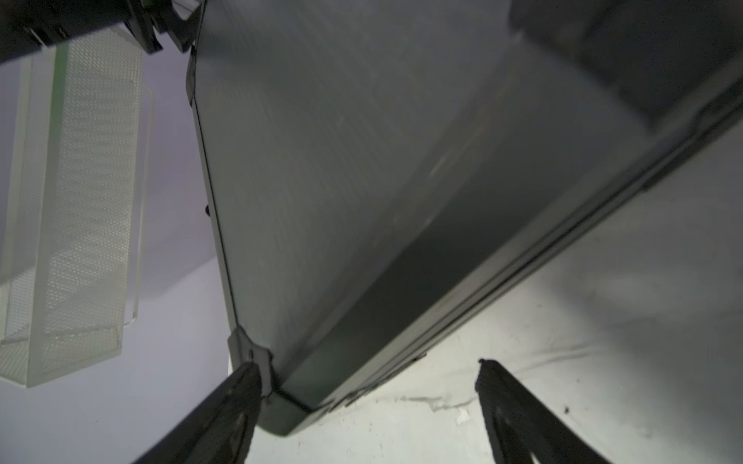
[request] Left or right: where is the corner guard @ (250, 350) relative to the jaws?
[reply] left
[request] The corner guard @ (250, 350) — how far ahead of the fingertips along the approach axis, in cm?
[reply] 1.8
